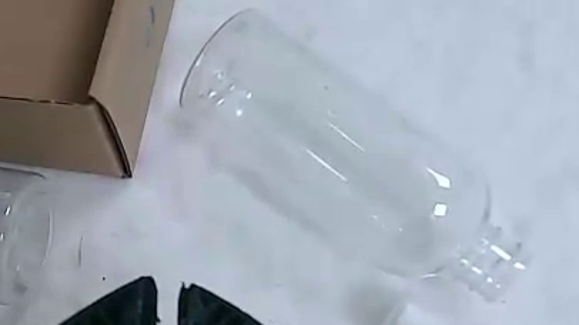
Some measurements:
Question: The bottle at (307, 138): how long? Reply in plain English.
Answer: The estimate for the length of the bottle at (307, 138) is 131 millimetres.

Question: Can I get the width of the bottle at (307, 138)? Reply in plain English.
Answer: In reality, the bottle at (307, 138) is 51 millimetres wide.

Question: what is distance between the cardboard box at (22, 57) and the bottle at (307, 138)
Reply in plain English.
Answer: distance from the cardboard box at (22, 57) to the bottle at (307, 138) is roughly 112 millimetres

